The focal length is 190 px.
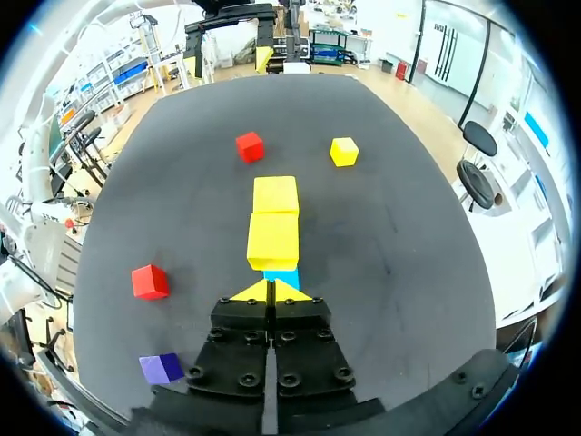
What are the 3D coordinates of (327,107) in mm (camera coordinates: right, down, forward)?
(107, -225, 364)

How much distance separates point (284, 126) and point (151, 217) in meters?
0.27

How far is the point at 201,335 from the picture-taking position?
0.15 meters

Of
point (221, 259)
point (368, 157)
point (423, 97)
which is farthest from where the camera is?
point (423, 97)

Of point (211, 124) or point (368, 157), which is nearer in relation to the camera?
point (368, 157)

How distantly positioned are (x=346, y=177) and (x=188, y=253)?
22.8cm

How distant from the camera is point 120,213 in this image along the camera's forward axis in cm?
23.5

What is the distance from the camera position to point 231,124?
0.33 meters

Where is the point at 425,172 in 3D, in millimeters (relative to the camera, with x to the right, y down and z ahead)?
(262, -70, 263)

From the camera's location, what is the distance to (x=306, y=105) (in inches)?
14.42

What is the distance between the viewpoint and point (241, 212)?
0.23 meters

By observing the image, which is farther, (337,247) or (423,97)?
(423,97)

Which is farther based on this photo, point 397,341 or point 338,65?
point 338,65

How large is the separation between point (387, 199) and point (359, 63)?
4305 mm

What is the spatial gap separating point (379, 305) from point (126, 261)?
316mm

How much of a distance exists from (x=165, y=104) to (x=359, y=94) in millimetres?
551

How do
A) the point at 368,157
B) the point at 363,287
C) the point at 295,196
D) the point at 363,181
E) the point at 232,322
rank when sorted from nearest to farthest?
the point at 232,322
the point at 295,196
the point at 363,287
the point at 363,181
the point at 368,157

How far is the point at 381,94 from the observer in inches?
82.96

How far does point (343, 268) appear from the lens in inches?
7.45

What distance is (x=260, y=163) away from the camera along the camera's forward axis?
0.898 feet

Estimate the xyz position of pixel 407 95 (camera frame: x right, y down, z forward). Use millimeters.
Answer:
(2167, -1941, 2235)

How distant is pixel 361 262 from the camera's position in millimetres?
191

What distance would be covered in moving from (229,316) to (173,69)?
14.280 ft
